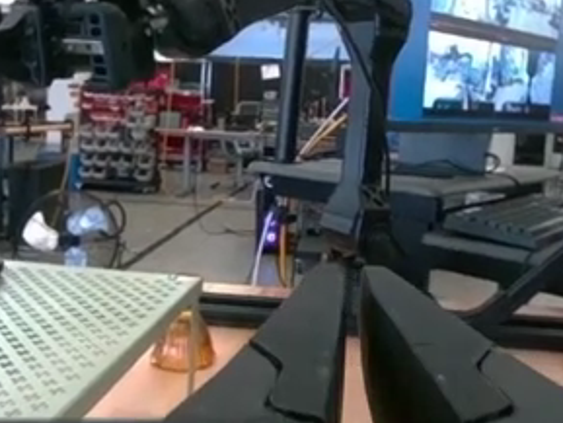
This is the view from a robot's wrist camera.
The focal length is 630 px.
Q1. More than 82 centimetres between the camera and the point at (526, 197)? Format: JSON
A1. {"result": true}

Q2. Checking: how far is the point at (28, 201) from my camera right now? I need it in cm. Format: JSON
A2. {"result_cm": 344.1}

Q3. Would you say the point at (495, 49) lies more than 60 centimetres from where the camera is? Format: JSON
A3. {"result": true}

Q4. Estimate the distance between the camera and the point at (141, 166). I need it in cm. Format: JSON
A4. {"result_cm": 444.4}

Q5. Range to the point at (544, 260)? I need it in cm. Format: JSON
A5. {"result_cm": 71.2}

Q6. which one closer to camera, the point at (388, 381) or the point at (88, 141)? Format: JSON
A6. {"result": "point at (388, 381)"}

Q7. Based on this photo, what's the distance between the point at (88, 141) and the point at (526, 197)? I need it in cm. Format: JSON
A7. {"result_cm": 361.7}

